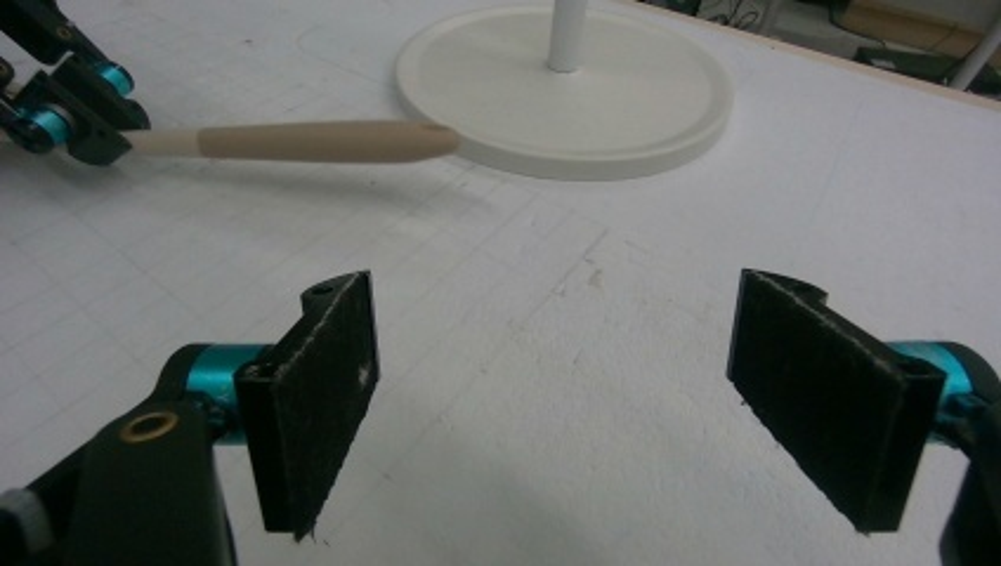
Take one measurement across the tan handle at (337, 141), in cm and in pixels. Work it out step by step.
Real size ≈ 14.8 cm
Edge pixels: (131, 141), (456, 141)
Apparent size = 456 − 131 = 325 px
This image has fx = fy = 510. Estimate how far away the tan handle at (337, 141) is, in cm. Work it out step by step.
Distance from the camera = focal length × real size / apparent size = 510 × 14.8 / 325 = 23.2 cm
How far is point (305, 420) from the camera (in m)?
0.071
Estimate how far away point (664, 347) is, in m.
0.191
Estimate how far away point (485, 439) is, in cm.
16.4
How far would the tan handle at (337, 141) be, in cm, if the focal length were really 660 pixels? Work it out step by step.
Distance from the camera = focal length × real size / apparent size = 660 × 14.8 / 325 = 30.1 cm
